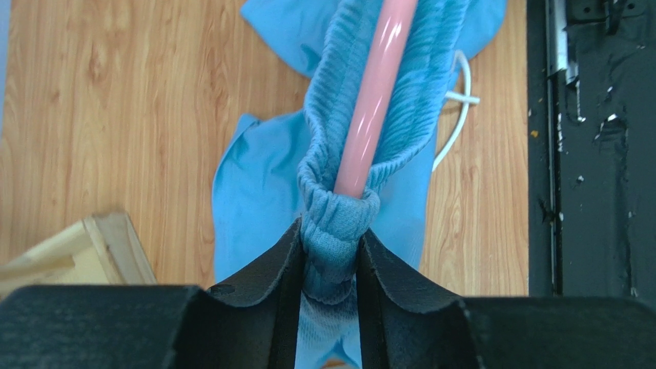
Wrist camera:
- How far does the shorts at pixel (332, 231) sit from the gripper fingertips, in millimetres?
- 30 mm
